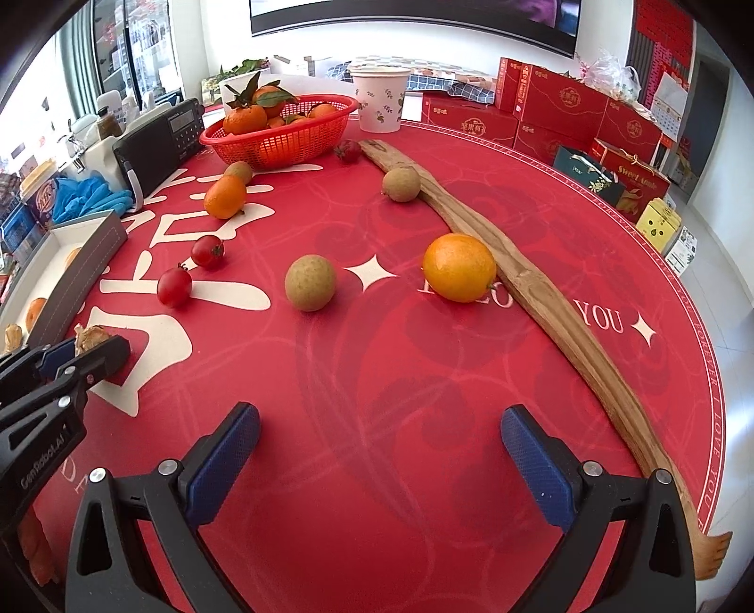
How wide should I open the fingers to get around the orange at (458, 268) (inches)?
Answer:
1.4in
Which one is deeper in the image, the orange at (458, 268) or the paper cup at (381, 99)?
Answer:
the paper cup
What is the Euclidean distance between the paper cup at (381, 99) and the long wooden back-scratcher at (533, 302) (inches)?
Answer:
11.3in
